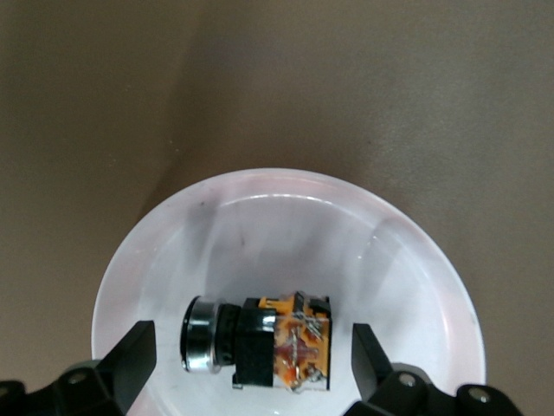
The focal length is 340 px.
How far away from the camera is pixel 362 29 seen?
0.154 meters

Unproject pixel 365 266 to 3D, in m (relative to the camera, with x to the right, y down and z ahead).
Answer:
(0.042, 0.027, 0.161)

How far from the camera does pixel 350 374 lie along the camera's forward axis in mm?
169

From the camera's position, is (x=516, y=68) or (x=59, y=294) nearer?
(x=516, y=68)

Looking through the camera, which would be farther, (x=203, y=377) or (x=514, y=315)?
(x=203, y=377)

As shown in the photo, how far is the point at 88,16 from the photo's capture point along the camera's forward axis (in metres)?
0.170

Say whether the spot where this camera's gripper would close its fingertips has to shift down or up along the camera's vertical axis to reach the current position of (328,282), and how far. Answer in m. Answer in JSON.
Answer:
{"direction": "up", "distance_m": 0.024}

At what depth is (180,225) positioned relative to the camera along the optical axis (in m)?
0.167

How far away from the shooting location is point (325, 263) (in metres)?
0.164

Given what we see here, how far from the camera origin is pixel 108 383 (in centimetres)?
11.2

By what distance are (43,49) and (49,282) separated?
0.128 meters

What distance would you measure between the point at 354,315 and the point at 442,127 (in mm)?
98

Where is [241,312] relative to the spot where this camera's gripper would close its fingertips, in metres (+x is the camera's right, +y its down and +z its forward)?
(-0.006, -0.014, -0.014)

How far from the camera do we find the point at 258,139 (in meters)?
0.166

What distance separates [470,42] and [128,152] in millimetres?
173

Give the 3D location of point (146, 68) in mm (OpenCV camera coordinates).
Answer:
(-67, -71, 169)

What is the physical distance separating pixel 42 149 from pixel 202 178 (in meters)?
0.093

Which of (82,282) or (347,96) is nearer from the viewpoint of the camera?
(347,96)

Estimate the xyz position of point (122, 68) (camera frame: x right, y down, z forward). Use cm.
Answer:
(-8.1, -7.3, 17.1)

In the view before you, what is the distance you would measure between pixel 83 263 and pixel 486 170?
0.703 feet

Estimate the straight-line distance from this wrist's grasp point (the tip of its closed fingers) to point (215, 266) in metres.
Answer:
0.038

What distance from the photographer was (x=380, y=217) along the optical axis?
150 mm

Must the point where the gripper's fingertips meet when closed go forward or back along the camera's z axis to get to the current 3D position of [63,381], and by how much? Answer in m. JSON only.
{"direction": "back", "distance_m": 0.061}

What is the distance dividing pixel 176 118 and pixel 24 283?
5.28 inches

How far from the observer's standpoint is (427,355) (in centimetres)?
15.9
